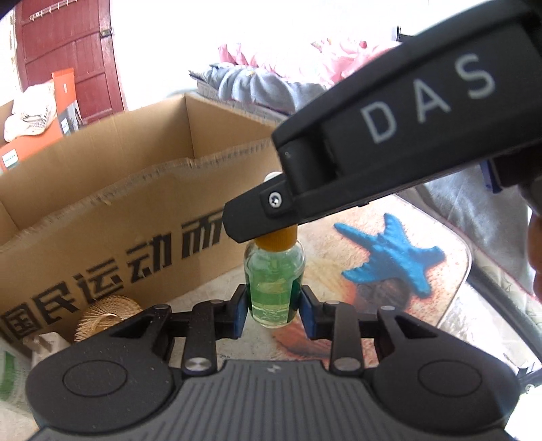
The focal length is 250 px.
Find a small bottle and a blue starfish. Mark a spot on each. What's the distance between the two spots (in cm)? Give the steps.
Small bottle: at (273, 288), depth ≈ 11.6 cm
Blue starfish: at (390, 258), depth ≈ 22.9 cm
Difference across the image ≈ 11.4 cm
Depth difference = 22.9 − 11.6 = 11.3 cm
Distance = √(difference across the image² + depth difference²) = √(11.4² + 11.3²) = 16.1 cm
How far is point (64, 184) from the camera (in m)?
0.247
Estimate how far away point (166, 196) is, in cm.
13.6
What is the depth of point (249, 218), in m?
0.094
